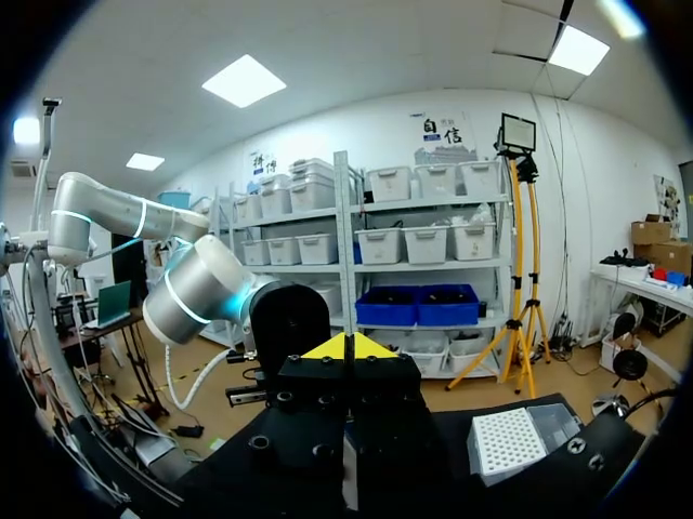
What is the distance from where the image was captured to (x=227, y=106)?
183.1 cm

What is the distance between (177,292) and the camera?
234mm

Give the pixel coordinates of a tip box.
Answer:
(509, 441)

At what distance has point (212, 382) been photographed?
149.3 centimetres

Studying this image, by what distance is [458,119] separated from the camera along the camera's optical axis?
1.741m

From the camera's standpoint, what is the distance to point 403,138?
6.358 feet

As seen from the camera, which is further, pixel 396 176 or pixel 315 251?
pixel 315 251

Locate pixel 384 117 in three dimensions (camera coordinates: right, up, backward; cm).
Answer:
(33.4, 135.2, -198.2)

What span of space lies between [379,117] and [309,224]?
1309 mm

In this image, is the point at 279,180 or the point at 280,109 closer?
the point at 279,180

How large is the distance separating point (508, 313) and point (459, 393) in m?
0.673

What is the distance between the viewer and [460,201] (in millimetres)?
1317

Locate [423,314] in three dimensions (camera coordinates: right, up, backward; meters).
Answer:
(0.470, -0.399, -1.394)

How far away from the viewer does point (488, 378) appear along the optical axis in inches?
52.92

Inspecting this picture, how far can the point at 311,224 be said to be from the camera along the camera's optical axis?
87.68 inches

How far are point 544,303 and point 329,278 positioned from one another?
213.6 centimetres

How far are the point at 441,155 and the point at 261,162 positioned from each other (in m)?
2.031

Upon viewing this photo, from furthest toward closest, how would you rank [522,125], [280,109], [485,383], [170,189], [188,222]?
[170,189] → [280,109] → [485,383] → [522,125] → [188,222]
